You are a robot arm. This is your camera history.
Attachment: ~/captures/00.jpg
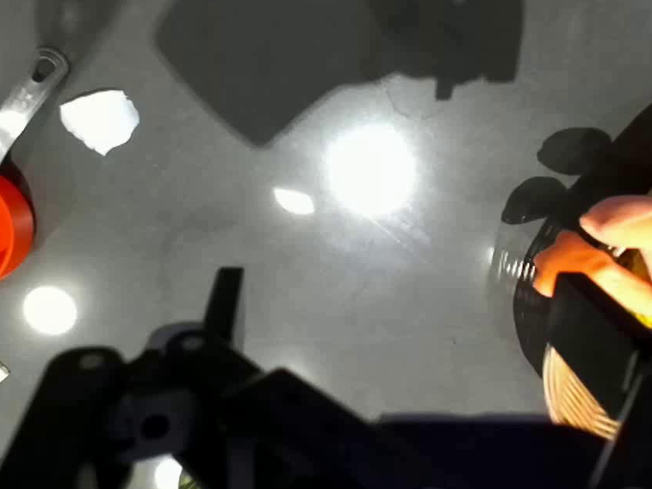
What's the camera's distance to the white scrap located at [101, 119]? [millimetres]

I'd say 322 mm.

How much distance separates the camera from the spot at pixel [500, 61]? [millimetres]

It's about 305 mm away.

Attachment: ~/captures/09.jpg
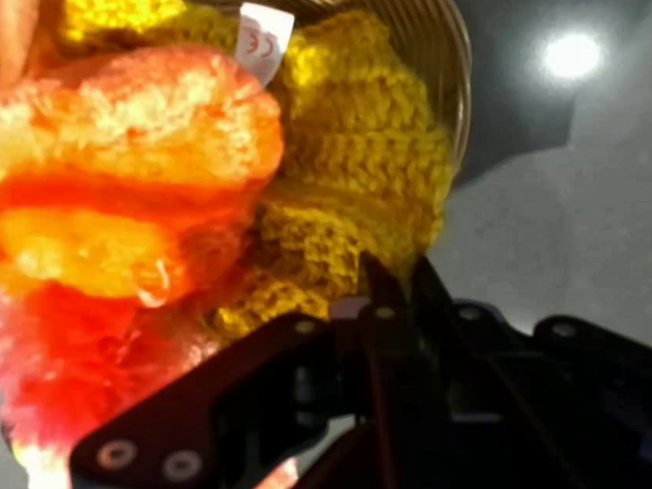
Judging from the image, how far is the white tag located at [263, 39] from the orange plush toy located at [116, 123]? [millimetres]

58 mm

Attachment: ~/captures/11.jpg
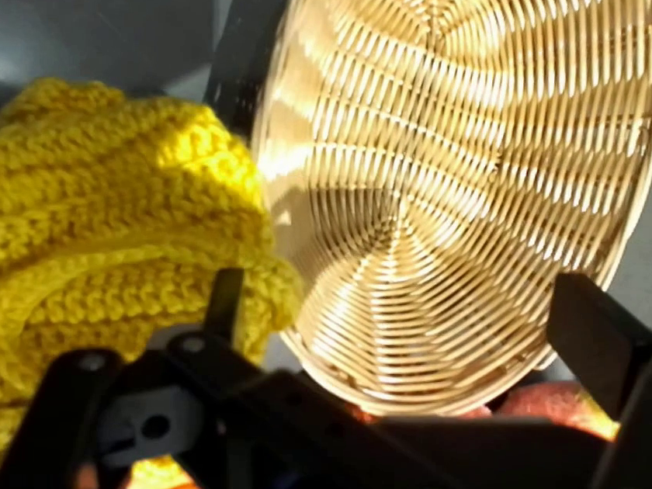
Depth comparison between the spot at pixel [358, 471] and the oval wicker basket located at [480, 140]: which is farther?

Probably the oval wicker basket located at [480, 140].

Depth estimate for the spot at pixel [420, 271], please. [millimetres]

Its depth is about 270 mm.

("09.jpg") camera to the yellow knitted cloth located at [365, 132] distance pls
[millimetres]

179 mm, roughly.

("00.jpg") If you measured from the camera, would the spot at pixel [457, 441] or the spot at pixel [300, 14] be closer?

The spot at pixel [457, 441] is closest.

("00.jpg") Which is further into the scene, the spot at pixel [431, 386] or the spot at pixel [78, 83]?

Probably the spot at pixel [431, 386].

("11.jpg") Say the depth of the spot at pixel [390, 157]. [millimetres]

About 260 mm.

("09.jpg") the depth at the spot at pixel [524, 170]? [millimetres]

That's 271 mm.

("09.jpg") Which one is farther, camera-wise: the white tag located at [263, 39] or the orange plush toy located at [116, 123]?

Looks like the white tag.

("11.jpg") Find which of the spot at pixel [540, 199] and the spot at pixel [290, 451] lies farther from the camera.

The spot at pixel [540, 199] lies farther out.

